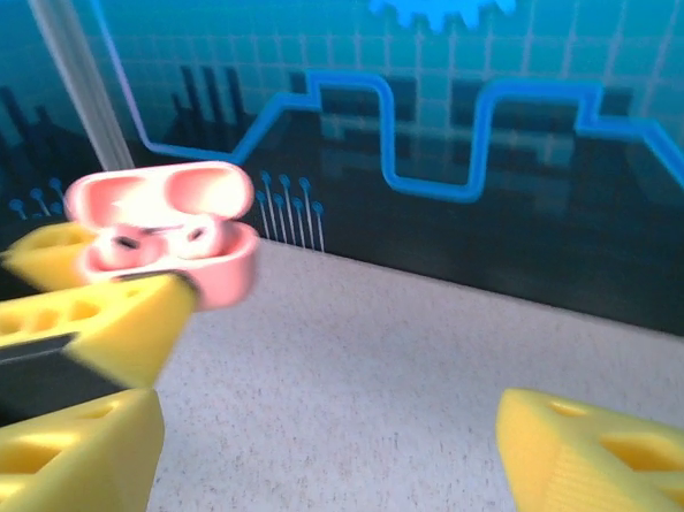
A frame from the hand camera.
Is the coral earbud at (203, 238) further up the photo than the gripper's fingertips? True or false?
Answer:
True.
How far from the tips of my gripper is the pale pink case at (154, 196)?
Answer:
About 4.0 in.
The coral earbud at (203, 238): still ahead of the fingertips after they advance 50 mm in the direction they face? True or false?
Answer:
True.
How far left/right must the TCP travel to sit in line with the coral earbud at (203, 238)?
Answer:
Left 1.6 in.
